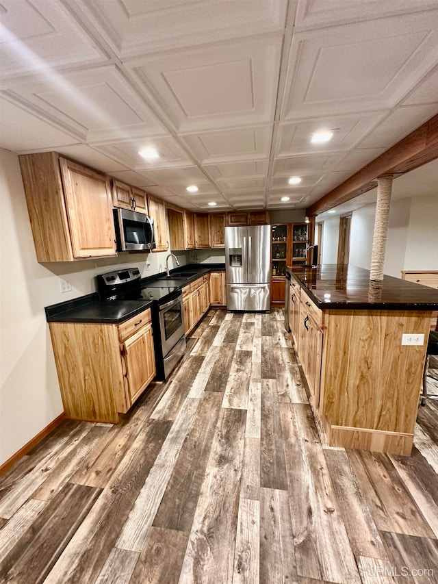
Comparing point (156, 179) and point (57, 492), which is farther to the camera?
point (156, 179)

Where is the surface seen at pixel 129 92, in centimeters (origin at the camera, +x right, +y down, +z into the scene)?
(-44, -98, 116)

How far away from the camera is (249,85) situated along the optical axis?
1.15 meters

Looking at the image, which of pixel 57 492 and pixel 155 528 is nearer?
pixel 155 528

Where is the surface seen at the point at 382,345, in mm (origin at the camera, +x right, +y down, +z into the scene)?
(1089, 356, 1563)

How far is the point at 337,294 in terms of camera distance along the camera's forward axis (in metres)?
1.82

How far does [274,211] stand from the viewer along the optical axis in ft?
17.7

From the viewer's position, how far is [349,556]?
1106mm

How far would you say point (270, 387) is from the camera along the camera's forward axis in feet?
7.97

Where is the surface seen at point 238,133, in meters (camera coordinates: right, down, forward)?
(0.13, -1.09, 1.61)

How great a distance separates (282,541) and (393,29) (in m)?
2.26

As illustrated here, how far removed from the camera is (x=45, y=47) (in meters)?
0.89

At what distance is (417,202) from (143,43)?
4.56 meters

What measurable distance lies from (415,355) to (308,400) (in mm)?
1014

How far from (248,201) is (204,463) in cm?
381

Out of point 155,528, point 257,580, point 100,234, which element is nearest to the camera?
point 257,580

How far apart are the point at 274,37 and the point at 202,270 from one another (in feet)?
13.3

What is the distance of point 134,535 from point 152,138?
236 cm

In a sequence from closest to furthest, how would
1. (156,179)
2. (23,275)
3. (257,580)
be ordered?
(257,580)
(23,275)
(156,179)

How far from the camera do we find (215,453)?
1682 mm

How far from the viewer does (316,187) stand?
319cm

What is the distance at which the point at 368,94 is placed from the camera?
124cm

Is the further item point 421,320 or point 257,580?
point 421,320
